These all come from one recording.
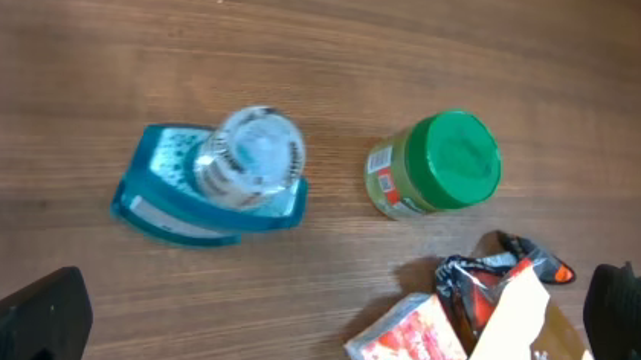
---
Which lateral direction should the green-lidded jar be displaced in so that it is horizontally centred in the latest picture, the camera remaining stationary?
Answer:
left
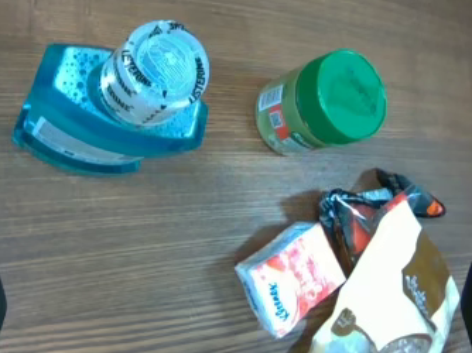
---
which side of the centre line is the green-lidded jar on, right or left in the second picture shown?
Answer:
right
